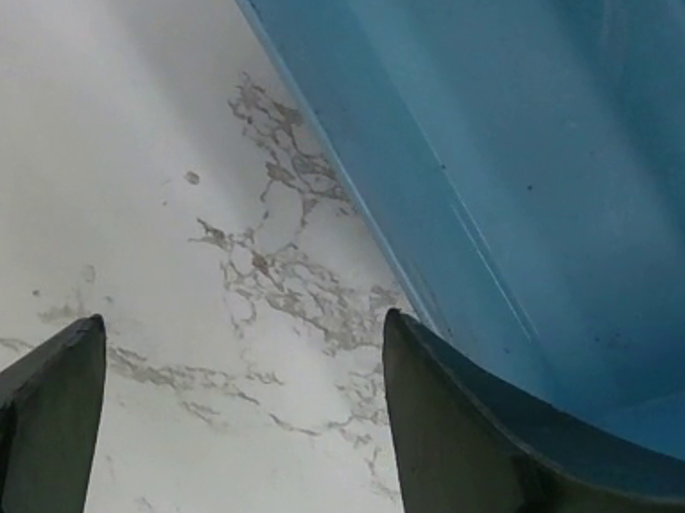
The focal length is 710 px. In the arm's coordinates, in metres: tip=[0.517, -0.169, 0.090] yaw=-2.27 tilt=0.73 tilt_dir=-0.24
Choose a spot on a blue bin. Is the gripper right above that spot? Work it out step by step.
Blue bin: at (504, 4)
Spot straight below the gripper: (332, 249)
Error right in the picture ≈ 0.045 m
Error up in the picture ≈ 0.069 m
Picture right, in the arm's axes = (cos(yaw), sin(yaw)) = (cos(-2.27), sin(-2.27)) = (-0.644, -0.765)
Picture up, in the arm's axes = (-sin(yaw), cos(yaw)) = (0.765, -0.644)
Move = error right · picture right + error up · picture up = 0.045 · (-0.644, -0.765) + 0.069 · (0.765, -0.644) = (0.024, -0.079) m
New position = tip + move = (0.517, -0.169) + (0.024, -0.079) = (0.541, -0.248) m
Length of the move = √(0.024² + (-0.079)²) = 0.083 m
Lined up (within 0.02 m)? 0.083 ≥ 0.02, so no
